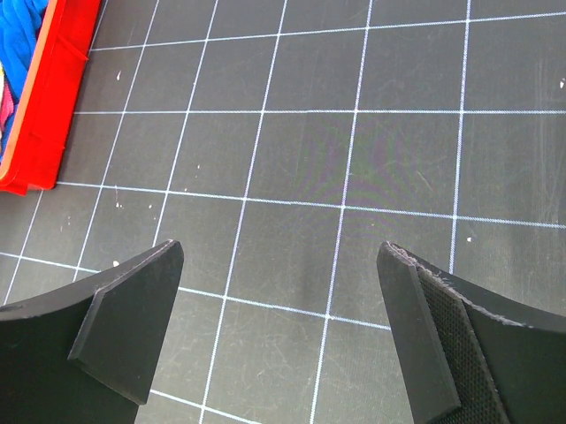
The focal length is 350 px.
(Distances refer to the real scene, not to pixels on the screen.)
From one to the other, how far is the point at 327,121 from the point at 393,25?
135 millimetres

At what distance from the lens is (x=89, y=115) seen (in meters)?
0.493

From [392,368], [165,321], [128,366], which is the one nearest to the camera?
[128,366]

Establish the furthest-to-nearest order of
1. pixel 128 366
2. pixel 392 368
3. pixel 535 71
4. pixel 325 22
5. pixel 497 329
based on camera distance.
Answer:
pixel 325 22
pixel 535 71
pixel 392 368
pixel 128 366
pixel 497 329

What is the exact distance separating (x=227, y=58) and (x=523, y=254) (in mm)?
394

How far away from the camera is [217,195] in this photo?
397 millimetres

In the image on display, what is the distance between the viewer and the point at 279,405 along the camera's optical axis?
32.0 cm

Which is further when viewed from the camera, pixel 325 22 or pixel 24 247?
pixel 24 247

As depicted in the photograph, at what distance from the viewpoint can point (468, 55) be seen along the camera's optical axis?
13.90 inches

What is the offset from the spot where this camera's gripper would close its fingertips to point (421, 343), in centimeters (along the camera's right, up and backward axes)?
(4.5, -2.2, 4.5)

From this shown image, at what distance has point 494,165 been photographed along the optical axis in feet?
1.045

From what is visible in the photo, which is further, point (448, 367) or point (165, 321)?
point (165, 321)

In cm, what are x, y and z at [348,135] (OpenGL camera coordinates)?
(6.9, 8.1, -36.9)

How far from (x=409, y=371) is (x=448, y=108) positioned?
1.001ft

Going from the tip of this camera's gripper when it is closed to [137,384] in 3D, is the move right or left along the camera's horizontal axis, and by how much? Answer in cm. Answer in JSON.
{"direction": "left", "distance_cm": 4.3}

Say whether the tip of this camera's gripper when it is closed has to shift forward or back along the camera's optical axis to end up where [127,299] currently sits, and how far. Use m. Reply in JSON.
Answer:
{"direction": "back", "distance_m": 0.051}

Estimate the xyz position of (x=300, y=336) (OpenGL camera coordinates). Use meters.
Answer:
(0.015, -0.119, -0.331)

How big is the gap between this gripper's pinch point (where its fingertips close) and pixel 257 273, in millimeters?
216

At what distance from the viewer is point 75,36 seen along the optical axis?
494 millimetres

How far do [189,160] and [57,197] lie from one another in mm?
206

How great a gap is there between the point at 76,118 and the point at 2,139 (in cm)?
9.3

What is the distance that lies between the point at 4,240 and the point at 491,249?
0.598 meters

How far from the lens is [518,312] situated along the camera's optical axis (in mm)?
82

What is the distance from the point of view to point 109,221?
1.422ft

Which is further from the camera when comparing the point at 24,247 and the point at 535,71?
the point at 24,247

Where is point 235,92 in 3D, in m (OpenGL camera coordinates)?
(-0.060, 0.148, -0.427)

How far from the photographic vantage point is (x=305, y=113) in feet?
1.283
